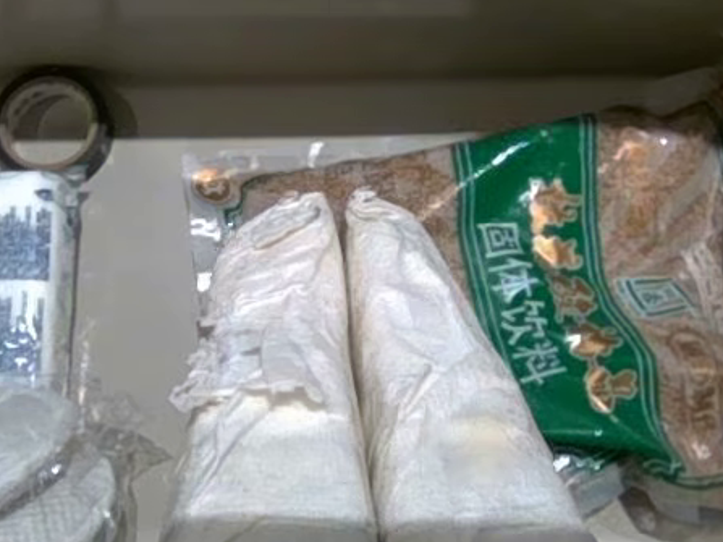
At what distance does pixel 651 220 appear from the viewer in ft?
1.605

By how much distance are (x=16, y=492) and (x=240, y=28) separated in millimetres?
228

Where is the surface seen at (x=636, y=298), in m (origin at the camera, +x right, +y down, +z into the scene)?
(0.120, 0.013, 0.476)

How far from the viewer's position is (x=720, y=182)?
1.634 feet

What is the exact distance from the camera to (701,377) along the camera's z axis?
1.480 ft

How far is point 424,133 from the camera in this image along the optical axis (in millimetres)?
531

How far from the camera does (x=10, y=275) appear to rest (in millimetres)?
464

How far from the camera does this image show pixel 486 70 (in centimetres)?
52.9

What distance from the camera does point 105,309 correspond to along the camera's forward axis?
50.5 cm

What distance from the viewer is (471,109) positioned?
1.755 ft

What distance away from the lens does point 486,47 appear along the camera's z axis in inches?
19.80

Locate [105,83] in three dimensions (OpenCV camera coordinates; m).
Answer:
(-0.133, -0.097, 0.531)

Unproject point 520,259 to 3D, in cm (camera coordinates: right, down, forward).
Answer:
(6.8, -0.5, 46.8)

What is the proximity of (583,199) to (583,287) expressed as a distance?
40 mm
